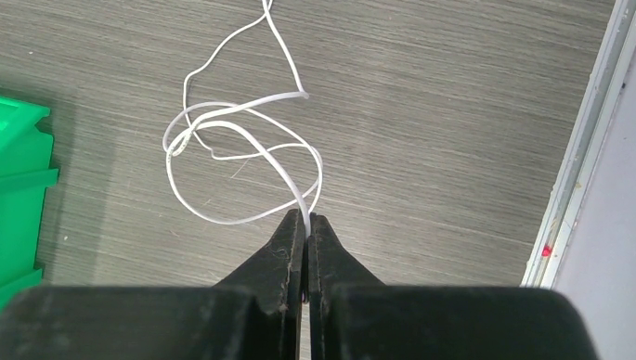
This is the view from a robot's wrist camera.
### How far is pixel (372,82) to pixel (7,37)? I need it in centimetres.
29.2 cm.

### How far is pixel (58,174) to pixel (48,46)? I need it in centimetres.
10.3 cm.

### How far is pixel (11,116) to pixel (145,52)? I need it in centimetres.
10.4 cm.

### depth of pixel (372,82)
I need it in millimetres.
302 mm.

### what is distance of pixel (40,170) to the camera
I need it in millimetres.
313 mm.

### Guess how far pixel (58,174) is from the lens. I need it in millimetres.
328 mm.

